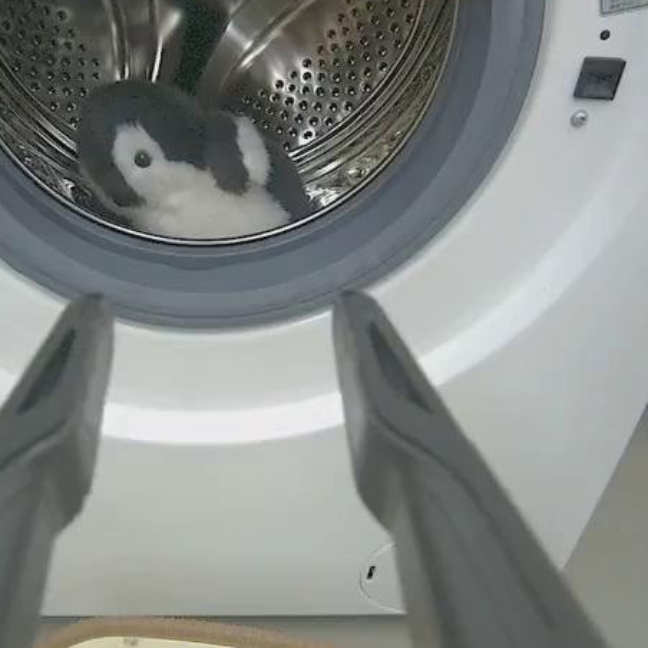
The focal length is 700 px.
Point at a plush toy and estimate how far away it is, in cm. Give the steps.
Location: (184, 177)
Edges: (77, 140), (310, 198)
Apparent span = √((310 - 77)² + (198 - 140)²) = 240 px
Real span ≈ 18.5 cm
Depth = focal length · real span / apparent span = 700 · 18.5 / 240 = 54.0 cm
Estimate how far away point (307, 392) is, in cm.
47.3
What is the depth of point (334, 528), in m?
0.521
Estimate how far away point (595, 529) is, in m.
0.708
